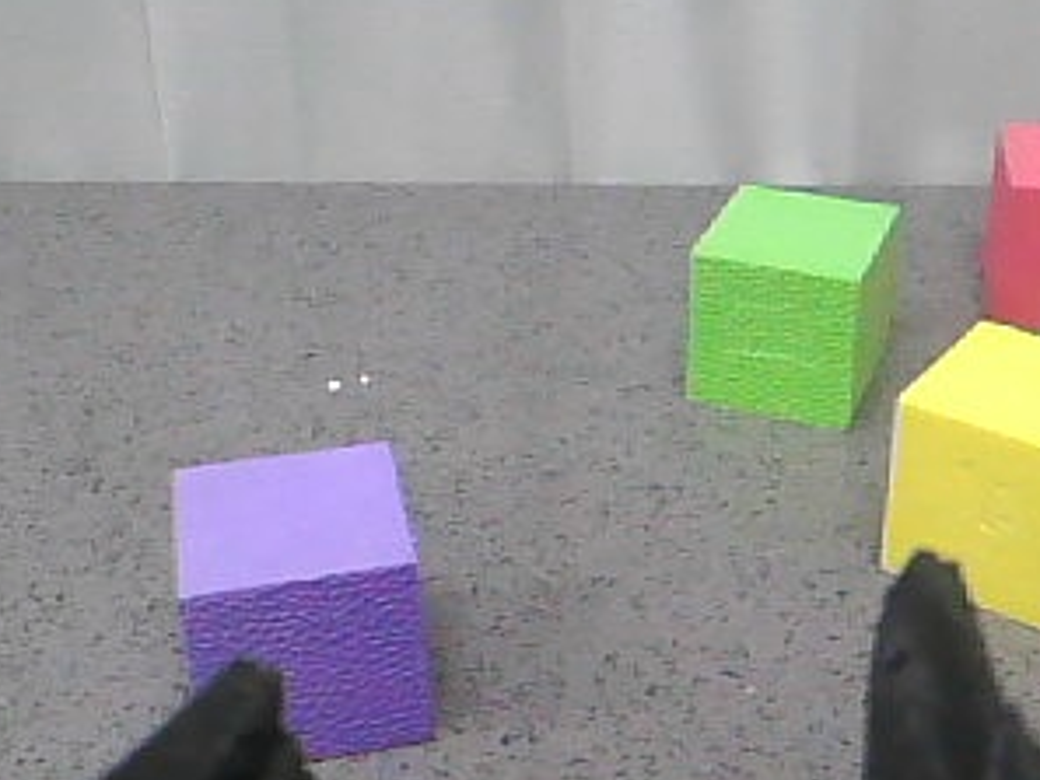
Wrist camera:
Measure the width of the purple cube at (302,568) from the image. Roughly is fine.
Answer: Close to 59 millimetres.
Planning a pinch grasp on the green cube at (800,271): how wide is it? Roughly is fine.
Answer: Close to 73 millimetres.
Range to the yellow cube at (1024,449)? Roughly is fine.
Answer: Around 481 millimetres.
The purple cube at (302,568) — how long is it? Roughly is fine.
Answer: Approximately 82 millimetres.
